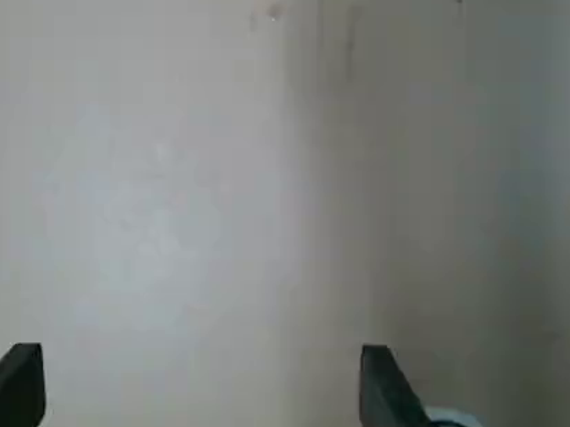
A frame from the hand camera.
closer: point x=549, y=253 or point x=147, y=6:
Point x=147, y=6.
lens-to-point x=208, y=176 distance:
56 centimetres.
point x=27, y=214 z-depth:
56 centimetres.
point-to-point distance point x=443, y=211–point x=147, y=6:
37 centimetres.
